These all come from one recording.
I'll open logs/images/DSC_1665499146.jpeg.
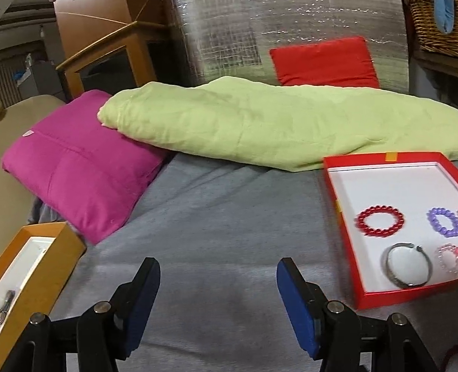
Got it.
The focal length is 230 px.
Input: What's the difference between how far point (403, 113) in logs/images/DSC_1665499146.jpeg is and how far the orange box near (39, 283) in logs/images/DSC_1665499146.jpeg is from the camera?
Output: about 0.161 m
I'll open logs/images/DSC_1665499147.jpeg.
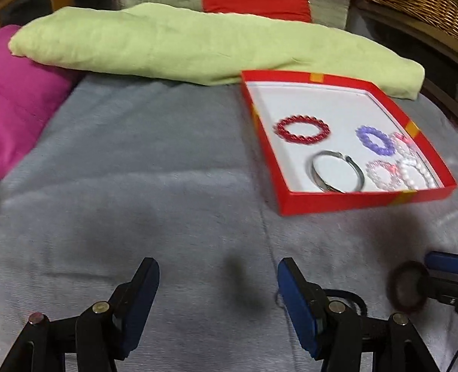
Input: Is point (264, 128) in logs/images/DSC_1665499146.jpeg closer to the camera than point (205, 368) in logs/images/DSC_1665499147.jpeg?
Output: no
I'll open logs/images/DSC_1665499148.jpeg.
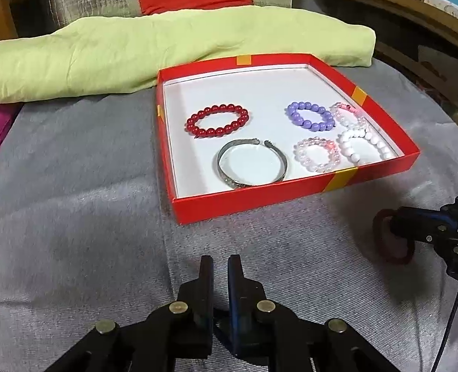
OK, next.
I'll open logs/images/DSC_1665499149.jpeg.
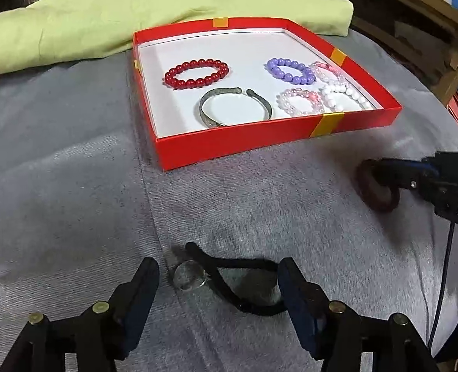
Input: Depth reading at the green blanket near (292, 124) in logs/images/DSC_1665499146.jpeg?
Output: about 0.401 m
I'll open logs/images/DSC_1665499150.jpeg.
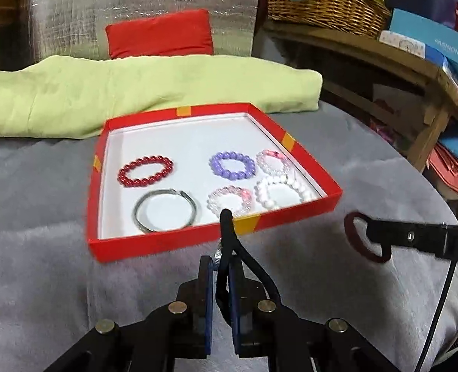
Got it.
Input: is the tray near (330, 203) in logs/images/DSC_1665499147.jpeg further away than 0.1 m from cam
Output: yes
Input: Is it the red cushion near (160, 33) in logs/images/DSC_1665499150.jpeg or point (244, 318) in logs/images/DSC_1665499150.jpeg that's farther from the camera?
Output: the red cushion near (160, 33) in logs/images/DSC_1665499150.jpeg
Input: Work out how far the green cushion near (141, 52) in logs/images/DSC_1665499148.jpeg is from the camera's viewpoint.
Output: about 0.307 m
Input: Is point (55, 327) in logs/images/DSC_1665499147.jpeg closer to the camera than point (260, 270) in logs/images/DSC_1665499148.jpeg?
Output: yes
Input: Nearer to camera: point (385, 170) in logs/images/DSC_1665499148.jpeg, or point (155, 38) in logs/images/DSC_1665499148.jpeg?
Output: point (385, 170) in logs/images/DSC_1665499148.jpeg
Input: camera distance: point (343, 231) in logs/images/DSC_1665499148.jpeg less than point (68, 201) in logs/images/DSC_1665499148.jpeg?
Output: yes
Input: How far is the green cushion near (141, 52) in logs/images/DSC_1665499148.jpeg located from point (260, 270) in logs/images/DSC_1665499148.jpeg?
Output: about 0.352 m
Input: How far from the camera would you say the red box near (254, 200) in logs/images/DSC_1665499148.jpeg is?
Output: about 0.176 m
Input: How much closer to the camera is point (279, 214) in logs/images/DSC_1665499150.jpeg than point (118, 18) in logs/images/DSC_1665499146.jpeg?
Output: 0.417 m
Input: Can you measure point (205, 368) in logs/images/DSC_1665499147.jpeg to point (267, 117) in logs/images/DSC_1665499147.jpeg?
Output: about 0.285 m
